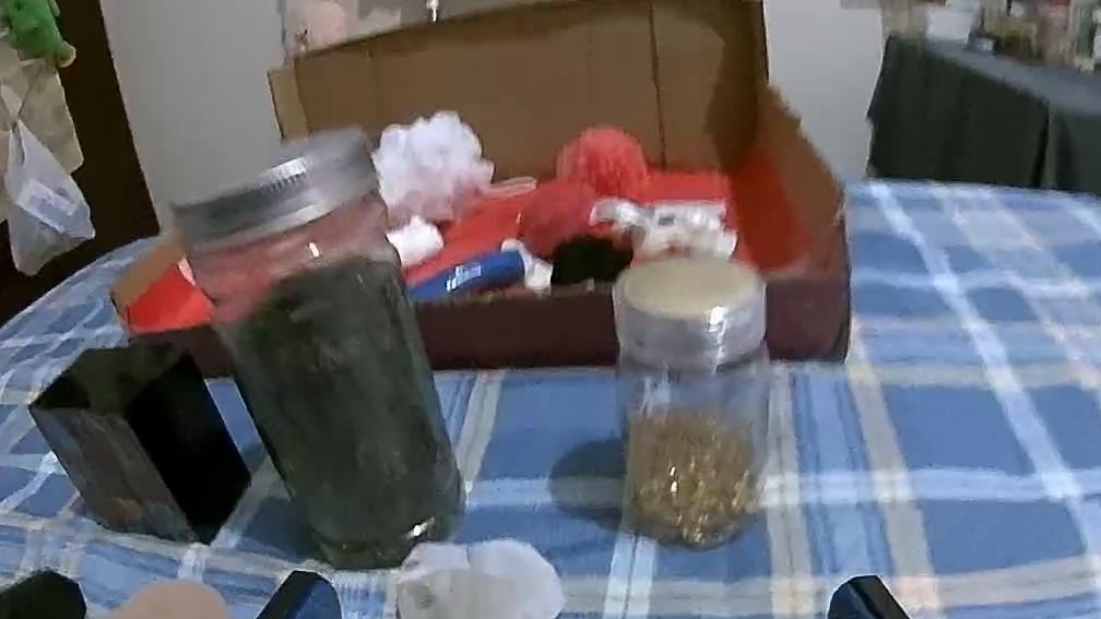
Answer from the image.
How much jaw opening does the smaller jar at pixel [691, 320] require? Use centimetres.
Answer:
About 4 centimetres
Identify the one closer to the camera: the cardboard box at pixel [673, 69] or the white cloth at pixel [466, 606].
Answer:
The white cloth
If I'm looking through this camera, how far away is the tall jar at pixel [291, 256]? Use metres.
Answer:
About 0.15 metres
